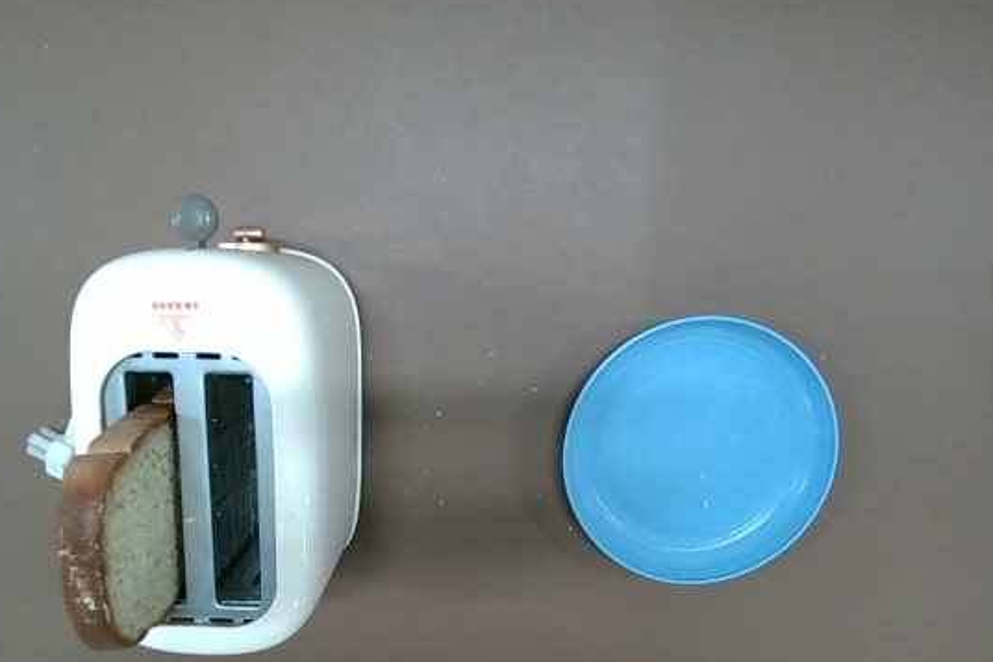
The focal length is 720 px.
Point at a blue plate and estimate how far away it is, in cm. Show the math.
Location: (703, 451)
Edge pixels: (600, 549), (799, 350)
Apparent size = sqrt((799 - 600)**2 + (549 - 350)**2) = 281 px
Actual size ~ 19.9 cm
Distance = focal length * actual size / apparent size = 720 * 19.9 / 281 = 51.0 cm
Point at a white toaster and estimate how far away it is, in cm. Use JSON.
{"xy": [310, 364], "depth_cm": 37.3}
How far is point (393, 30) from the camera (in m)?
0.477
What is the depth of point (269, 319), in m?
0.360
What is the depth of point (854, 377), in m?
0.525
